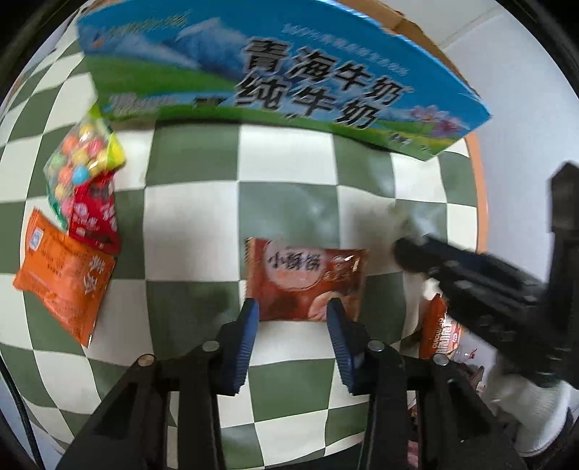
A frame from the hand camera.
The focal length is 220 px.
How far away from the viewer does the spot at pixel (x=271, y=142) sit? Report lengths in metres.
0.181 m
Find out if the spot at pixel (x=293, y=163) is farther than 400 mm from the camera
no
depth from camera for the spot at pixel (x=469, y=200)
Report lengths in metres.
0.242 m
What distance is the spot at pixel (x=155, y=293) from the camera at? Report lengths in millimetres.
157 mm
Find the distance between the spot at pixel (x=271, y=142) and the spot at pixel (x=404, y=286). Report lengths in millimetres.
190 mm
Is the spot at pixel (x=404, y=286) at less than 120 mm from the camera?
no
